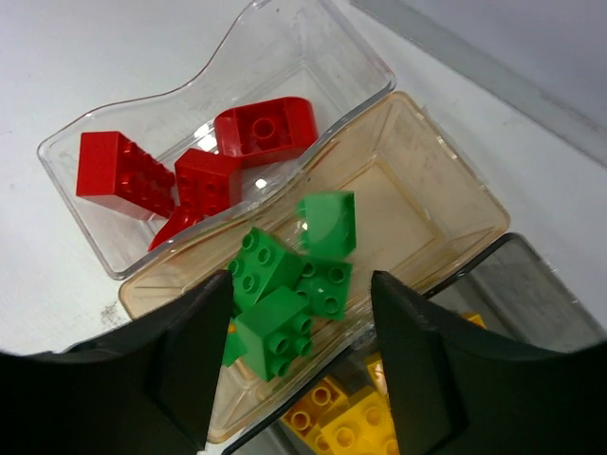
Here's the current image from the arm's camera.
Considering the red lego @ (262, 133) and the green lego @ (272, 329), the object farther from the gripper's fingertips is the red lego.
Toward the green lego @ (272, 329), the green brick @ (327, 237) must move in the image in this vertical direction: down.
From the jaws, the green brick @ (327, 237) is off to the right as seen in the photo.
